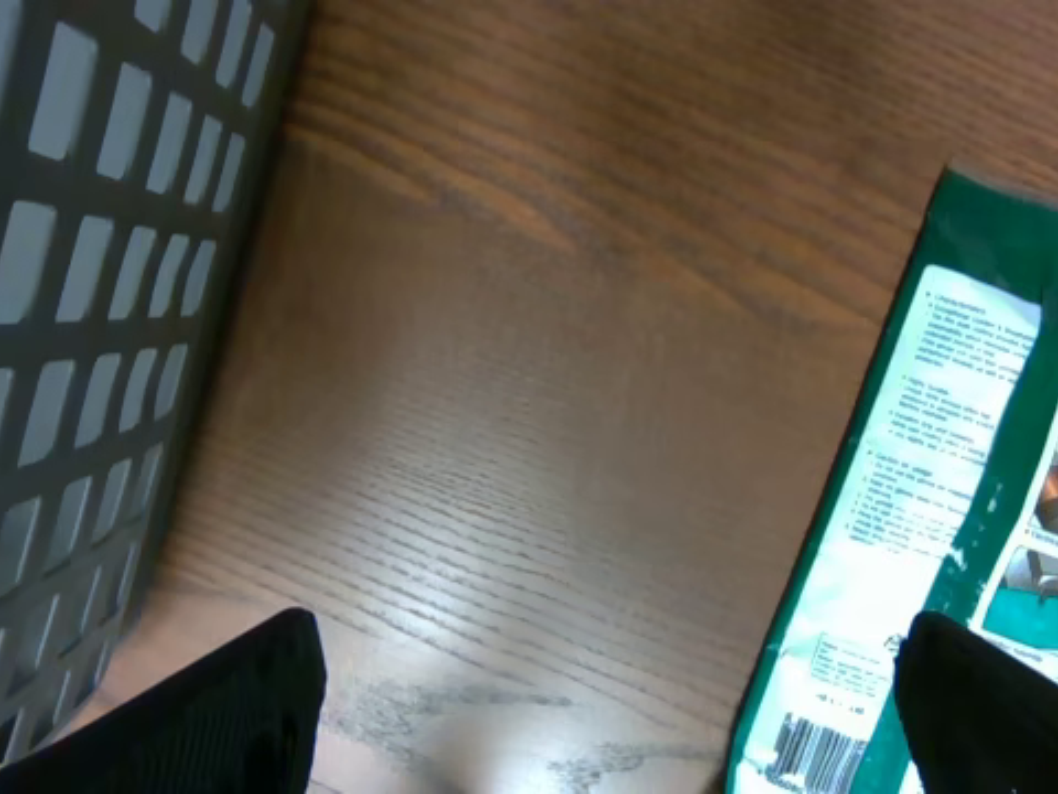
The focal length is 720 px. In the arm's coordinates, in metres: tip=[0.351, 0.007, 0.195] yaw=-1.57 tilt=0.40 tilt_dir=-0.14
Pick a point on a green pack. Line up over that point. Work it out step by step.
Green pack: pixel (1048, 340)
Where the gripper would land: (572, 446)
Gap right in the picture: about 0.193 m
Gap up in the picture: about 0.046 m
Picture right, in the arm's axes = (cos(yaw), sin(yaw)) = (cos(-1.57), sin(-1.57)) = (0.001, -1.000)
Picture up, in the arm's axes = (-sin(yaw), cos(yaw)) = (1.000, 0.001)
Move = gap right * picture right + gap up * picture up = 0.193 * (0.001, -1.000) + 0.046 * (1.000, 0.001) = (0.046, -0.193) m
Target = tip + move = (0.351, 0.007) + (0.046, -0.193) = (0.397, -0.186) m
Distance to move = sqrt(0.046^2 + (-0.193)^2) = 0.198 m
Lined up to begin with (within 0.02 m)? 0.198 >= 0.02, so no
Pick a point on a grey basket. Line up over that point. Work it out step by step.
Grey basket: pixel (87, 109)
Where the gripper would land: (572, 446)
Gap right in the picture: about -0.107 m
Gap up in the picture: about 0.090 m
Picture right, in the arm's axes = (cos(yaw), sin(yaw)) = (cos(-1.57), sin(-1.57)) = (0.001, -1.000)
Picture up, in the arm's axes = (-sin(yaw), cos(yaw)) = (1.000, 0.001)
Move = gap right * picture right + gap up * picture up = -0.107 * (0.001, -1.000) + 0.090 * (1.000, 0.001) = (0.090, 0.107) m
Target = tip + move = (0.351, 0.007) + (0.090, 0.107) = (0.441, 0.114) m
Distance to move = sqrt(0.090^2 + 0.107^2) = 0.140 m
Lined up to begin with (within 0.02 m)? 0.140 >= 0.02, so no
